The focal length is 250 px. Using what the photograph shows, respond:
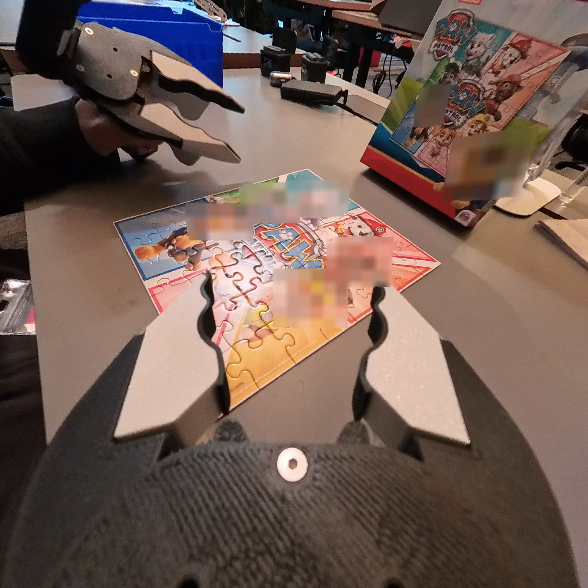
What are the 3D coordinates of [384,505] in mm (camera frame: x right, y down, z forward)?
(16, 38, 44)

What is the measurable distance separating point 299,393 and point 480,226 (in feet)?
1.056

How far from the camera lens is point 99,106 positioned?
227 mm

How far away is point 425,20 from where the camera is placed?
33.5cm

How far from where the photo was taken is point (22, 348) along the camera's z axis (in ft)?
0.623

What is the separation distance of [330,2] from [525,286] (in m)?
2.543

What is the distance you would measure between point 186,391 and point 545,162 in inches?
20.71

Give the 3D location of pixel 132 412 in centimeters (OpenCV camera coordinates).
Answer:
(-4.1, 3.0, 6.3)

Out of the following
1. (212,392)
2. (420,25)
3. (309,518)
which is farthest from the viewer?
(420,25)

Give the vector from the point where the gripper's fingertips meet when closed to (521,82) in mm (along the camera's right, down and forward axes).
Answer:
(220, -190, 86)

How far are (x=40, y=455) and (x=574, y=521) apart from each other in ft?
1.122

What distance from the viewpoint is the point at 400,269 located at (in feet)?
0.840

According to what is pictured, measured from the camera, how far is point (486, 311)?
23.2cm

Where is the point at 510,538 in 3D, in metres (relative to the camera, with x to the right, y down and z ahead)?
(0.038, 0.043, 0.044)

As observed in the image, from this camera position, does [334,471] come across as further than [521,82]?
No

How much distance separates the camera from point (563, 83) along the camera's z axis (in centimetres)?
22.0

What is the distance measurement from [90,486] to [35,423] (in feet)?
0.672

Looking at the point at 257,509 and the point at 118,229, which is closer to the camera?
the point at 257,509

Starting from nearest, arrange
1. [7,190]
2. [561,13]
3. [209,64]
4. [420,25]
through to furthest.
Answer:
[561,13]
[7,190]
[420,25]
[209,64]

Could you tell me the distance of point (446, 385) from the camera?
7.0 centimetres

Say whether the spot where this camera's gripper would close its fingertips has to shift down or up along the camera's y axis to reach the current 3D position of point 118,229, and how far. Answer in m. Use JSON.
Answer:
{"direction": "up", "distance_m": 0.051}

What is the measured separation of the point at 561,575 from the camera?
40 mm

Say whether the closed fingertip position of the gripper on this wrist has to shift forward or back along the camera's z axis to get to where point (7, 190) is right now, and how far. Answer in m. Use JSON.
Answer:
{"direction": "forward", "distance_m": 0.101}

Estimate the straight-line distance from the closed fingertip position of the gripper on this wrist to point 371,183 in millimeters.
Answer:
282

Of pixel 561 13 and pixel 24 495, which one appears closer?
pixel 24 495

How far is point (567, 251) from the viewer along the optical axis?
0.301 meters
